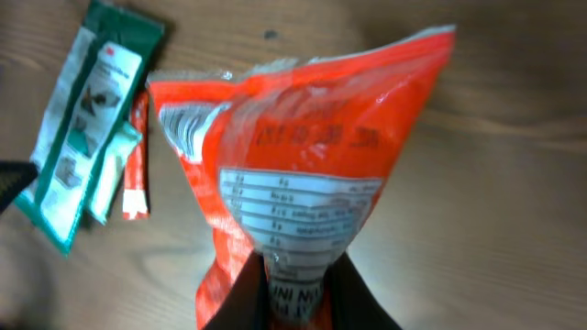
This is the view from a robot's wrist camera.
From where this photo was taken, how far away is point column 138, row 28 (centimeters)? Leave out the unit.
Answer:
34.4
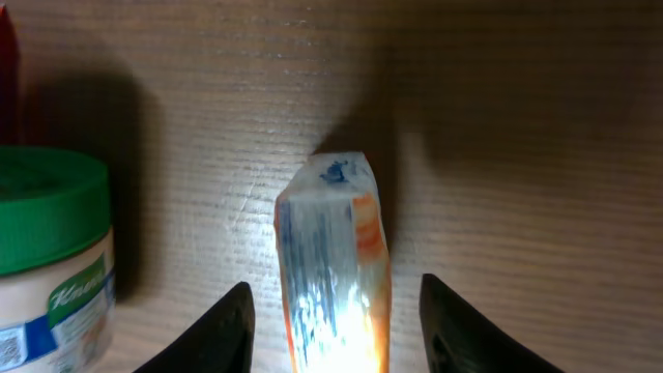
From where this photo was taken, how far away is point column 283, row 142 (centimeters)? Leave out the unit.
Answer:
13.3
